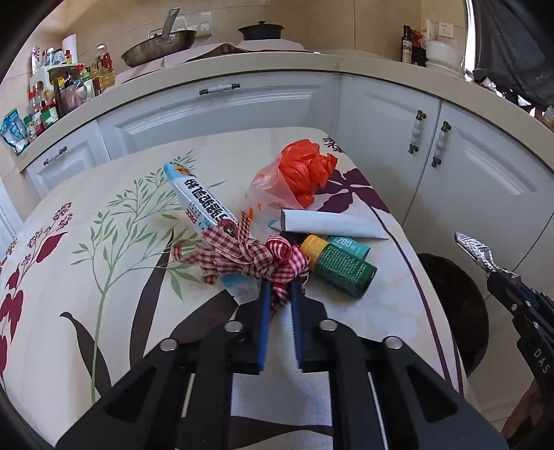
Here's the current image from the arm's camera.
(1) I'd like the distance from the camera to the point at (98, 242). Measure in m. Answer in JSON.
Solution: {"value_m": 0.173}
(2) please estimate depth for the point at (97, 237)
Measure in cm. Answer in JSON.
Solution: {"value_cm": 17.8}
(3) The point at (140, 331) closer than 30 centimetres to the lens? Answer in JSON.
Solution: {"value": true}
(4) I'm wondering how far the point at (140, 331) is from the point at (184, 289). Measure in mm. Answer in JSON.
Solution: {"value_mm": 47}
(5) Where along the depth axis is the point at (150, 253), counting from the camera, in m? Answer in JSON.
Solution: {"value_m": 0.163}
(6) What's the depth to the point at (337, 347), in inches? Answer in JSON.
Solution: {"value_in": 2.6}
